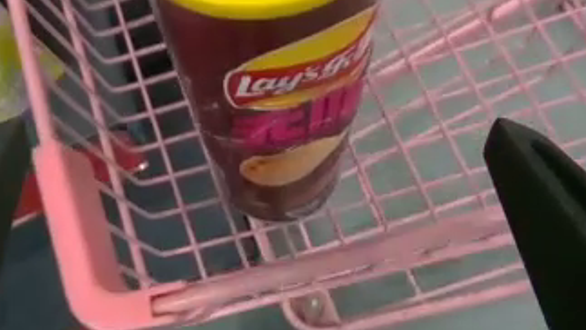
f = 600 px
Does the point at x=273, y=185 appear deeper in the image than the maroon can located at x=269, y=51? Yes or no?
Yes

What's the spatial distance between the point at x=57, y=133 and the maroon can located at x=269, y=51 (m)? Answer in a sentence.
The vector from the point at x=57, y=133 to the maroon can located at x=269, y=51 has a length of 0.119 metres.

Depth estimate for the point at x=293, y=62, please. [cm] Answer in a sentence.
Measured from the camera, the point at x=293, y=62 is 16.4 centimetres away.

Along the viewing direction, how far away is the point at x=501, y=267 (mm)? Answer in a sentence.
Relative to the camera, the point at x=501, y=267 sits at a depth of 871 millimetres.

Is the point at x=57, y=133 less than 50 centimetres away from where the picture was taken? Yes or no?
Yes

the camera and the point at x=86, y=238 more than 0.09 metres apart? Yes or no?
Yes

